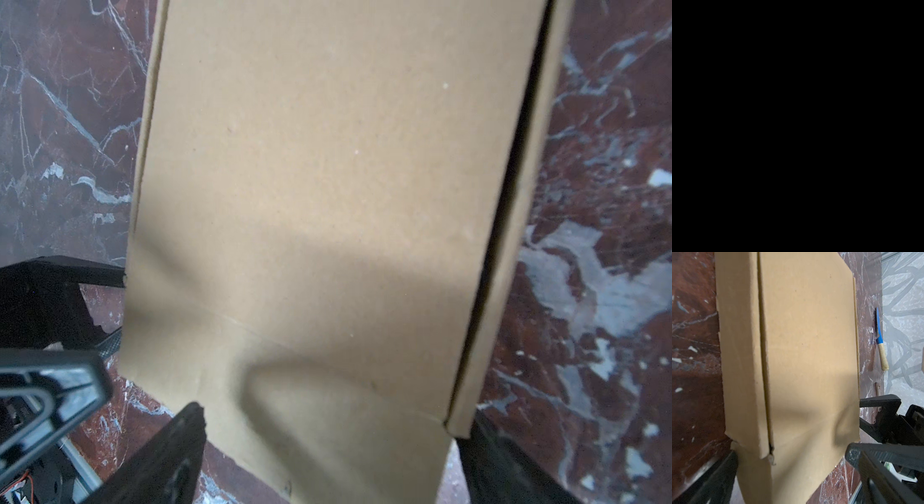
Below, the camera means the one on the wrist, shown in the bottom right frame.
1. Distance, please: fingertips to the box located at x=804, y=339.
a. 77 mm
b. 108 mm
a
